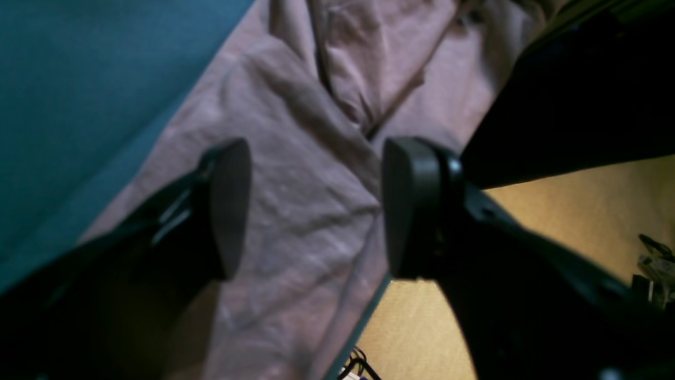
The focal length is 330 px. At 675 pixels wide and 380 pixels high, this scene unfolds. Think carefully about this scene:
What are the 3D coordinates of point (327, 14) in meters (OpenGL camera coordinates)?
(-0.006, 0.099, -0.186)

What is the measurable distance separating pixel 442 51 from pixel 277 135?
0.157 meters

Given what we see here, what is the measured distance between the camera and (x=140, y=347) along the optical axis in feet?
0.216

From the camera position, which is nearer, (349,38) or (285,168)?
(285,168)

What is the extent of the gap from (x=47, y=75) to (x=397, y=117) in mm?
189

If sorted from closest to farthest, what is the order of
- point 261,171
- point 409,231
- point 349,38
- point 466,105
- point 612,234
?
point 409,231 → point 261,171 → point 349,38 → point 466,105 → point 612,234

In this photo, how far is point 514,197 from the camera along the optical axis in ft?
4.765

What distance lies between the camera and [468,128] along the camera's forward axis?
0.770ft

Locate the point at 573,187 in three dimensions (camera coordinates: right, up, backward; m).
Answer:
(1.137, 0.011, -1.618)

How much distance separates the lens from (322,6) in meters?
0.187

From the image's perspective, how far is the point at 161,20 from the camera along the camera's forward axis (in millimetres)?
176

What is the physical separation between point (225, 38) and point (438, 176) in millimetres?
162

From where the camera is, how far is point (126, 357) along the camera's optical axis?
0.061 meters

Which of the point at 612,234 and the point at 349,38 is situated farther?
the point at 612,234

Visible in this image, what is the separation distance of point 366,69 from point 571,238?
1.756 metres

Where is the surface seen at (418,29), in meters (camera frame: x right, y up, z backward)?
(0.054, 0.107, -0.222)

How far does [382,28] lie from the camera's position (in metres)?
0.198

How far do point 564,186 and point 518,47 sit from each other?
5.319 ft

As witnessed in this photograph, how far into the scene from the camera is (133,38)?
0.169m

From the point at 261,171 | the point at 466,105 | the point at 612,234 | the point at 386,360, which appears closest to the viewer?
the point at 261,171

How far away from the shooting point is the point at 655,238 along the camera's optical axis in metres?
1.819

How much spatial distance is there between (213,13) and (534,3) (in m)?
0.269

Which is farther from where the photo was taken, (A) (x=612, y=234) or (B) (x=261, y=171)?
(A) (x=612, y=234)
